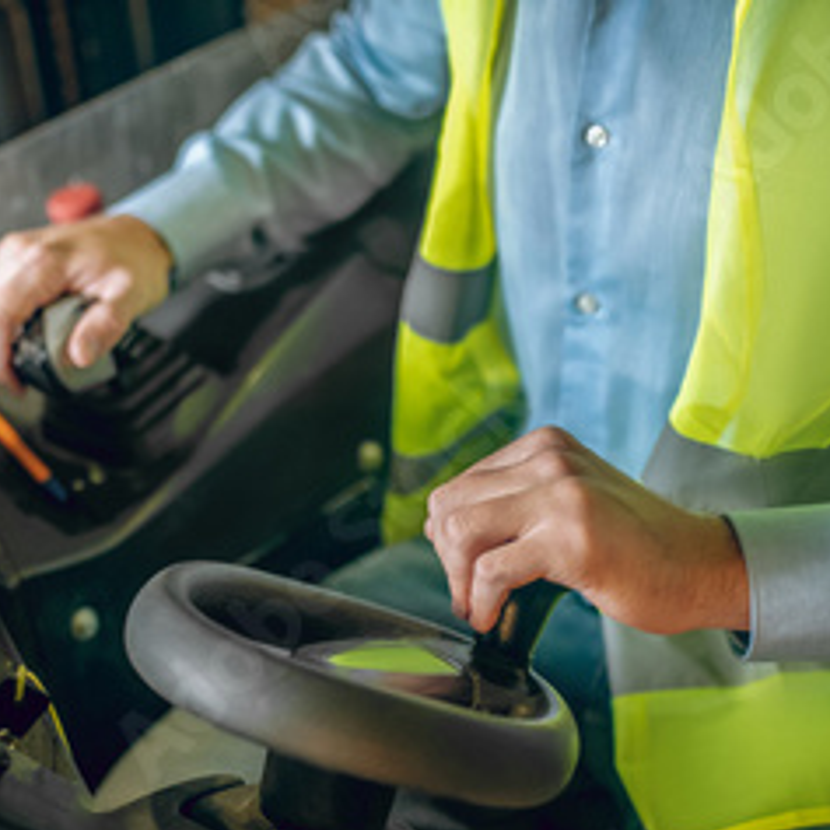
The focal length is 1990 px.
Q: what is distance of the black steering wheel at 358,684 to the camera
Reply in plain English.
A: Approximately 104.0 cm.
